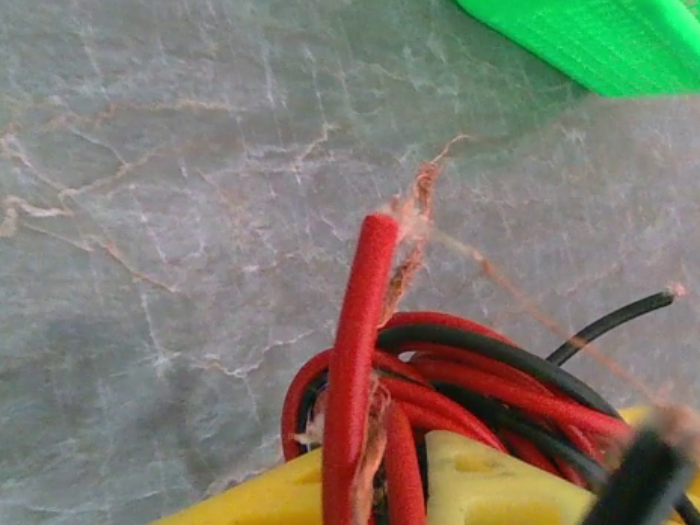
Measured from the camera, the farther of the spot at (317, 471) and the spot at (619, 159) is the spot at (619, 159).
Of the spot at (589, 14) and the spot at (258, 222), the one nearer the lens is the spot at (258, 222).
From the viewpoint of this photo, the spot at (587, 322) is 35 centimetres away.
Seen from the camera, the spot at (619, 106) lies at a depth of 42 centimetres.
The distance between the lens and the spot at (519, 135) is 31 centimetres.
